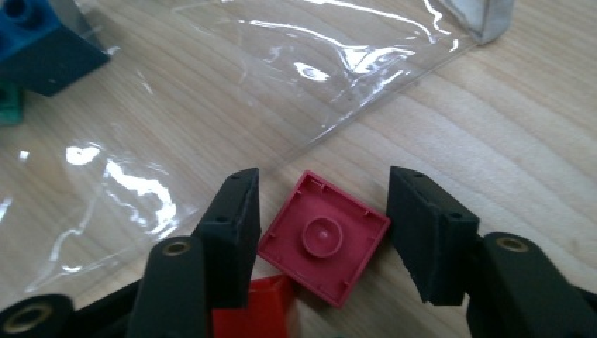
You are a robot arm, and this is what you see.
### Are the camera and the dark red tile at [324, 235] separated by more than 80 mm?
yes

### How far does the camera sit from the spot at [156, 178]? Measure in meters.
0.119 m

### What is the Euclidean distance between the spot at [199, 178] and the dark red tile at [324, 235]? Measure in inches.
2.1 in

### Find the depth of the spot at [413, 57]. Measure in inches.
4.7 in

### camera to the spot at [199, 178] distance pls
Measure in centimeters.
11.8 cm

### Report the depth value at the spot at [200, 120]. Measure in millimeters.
123 mm

